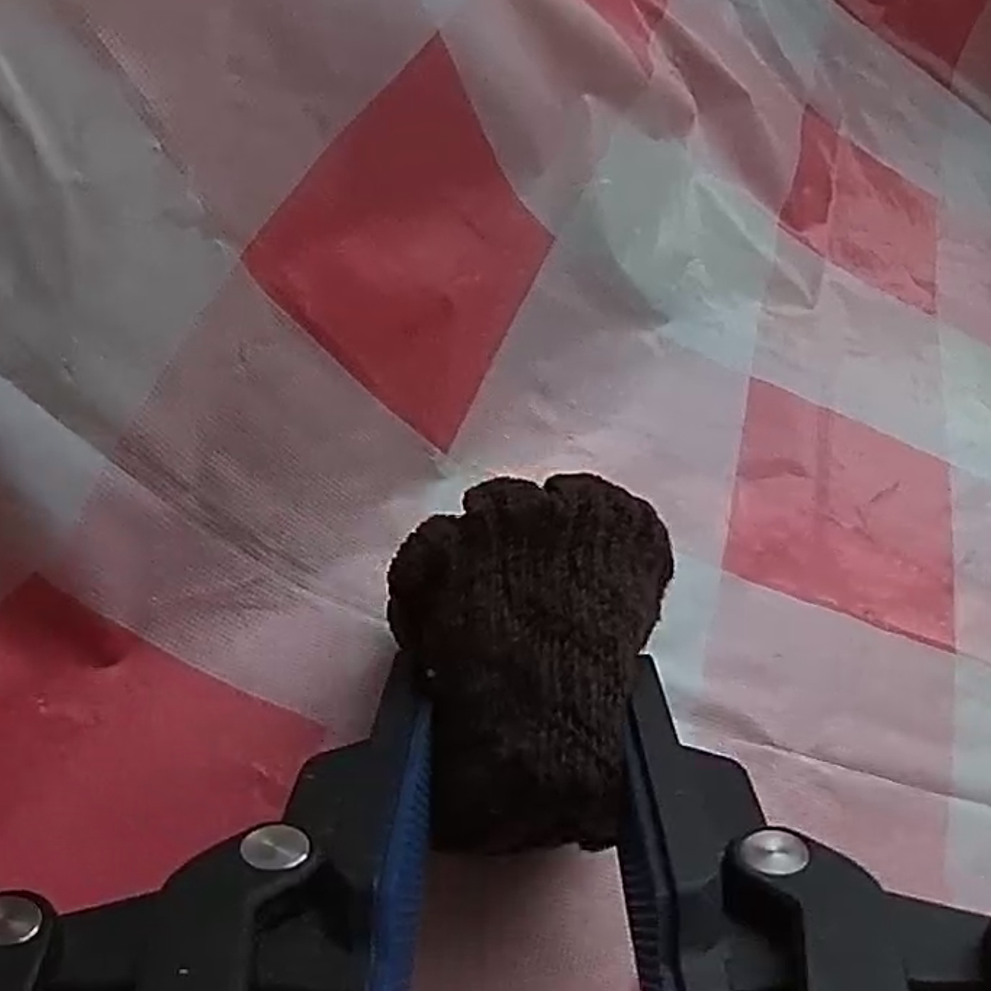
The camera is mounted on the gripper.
* **the dark brown knitted roll at <524, 650> grasp width:** 1.3 inches.
* **the dark brown knitted roll at <524, 650> size along longest axis:** 1.9 inches.
